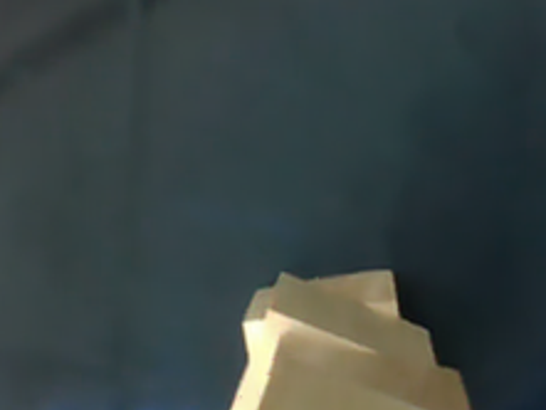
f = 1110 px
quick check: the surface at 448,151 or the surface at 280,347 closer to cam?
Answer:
The surface at 280,347.
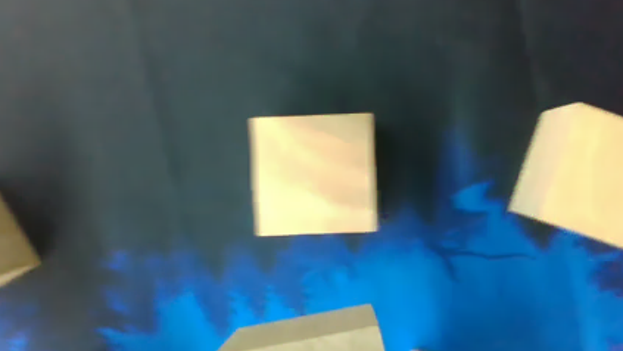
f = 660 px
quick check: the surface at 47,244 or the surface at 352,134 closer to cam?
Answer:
The surface at 352,134.
